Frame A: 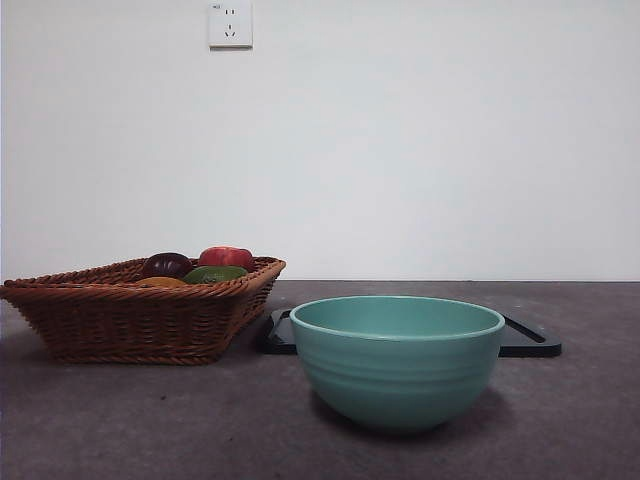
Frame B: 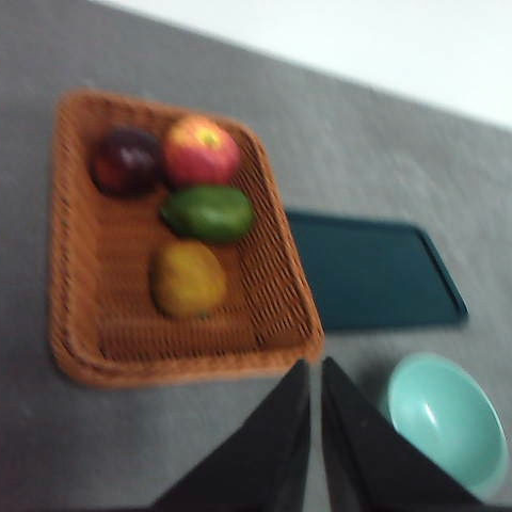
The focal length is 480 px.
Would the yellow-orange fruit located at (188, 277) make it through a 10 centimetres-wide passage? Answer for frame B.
Yes
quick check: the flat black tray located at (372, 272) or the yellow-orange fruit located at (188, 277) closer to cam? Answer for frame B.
The yellow-orange fruit
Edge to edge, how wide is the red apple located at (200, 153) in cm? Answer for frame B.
7 centimetres
